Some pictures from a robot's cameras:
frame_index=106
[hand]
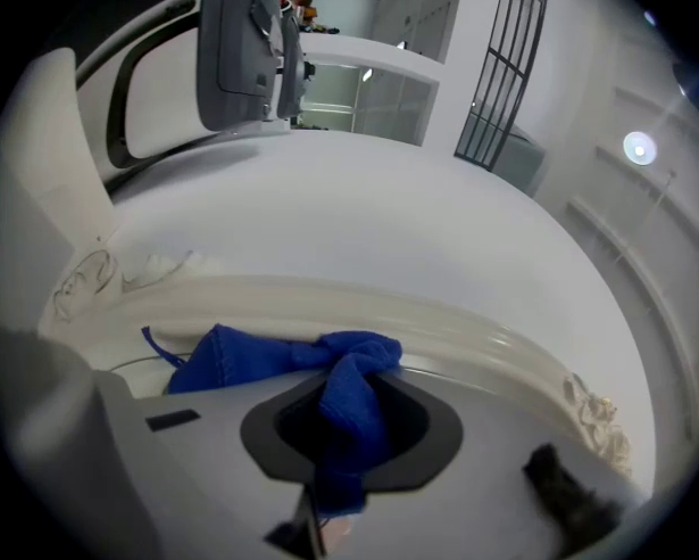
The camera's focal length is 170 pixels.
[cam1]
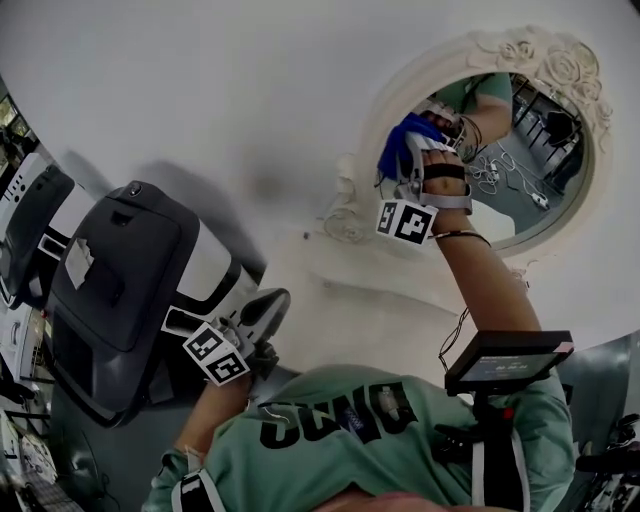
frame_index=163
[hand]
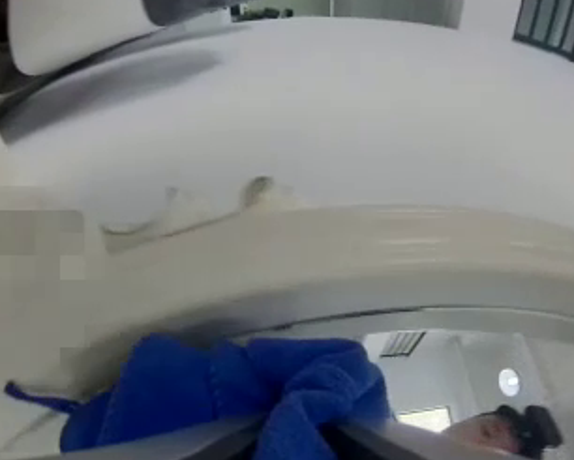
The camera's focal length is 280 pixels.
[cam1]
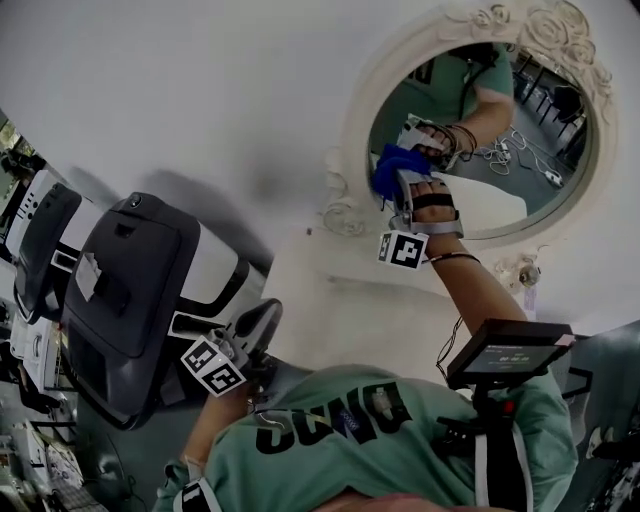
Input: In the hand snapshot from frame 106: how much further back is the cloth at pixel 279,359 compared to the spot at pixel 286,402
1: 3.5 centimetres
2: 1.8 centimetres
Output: 1: 3.5 centimetres
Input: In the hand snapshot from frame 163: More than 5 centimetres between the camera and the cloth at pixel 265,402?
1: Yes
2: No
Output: 1: Yes
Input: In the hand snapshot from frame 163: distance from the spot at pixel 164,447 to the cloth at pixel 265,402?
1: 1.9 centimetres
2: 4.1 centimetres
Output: 2: 4.1 centimetres
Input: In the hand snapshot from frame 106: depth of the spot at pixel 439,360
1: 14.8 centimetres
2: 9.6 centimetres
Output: 2: 9.6 centimetres
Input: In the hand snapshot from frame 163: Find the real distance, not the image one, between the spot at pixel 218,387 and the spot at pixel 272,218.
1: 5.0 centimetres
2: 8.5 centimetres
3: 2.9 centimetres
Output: 2: 8.5 centimetres
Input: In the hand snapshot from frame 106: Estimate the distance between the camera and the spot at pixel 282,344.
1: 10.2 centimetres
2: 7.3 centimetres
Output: 1: 10.2 centimetres
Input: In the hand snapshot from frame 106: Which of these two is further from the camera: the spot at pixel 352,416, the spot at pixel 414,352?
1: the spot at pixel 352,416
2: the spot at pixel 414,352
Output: 2: the spot at pixel 414,352
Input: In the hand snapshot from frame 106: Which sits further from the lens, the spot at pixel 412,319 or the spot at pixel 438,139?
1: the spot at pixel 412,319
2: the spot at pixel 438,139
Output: 2: the spot at pixel 438,139
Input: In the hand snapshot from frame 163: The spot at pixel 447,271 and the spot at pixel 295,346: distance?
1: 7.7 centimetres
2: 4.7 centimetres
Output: 1: 7.7 centimetres
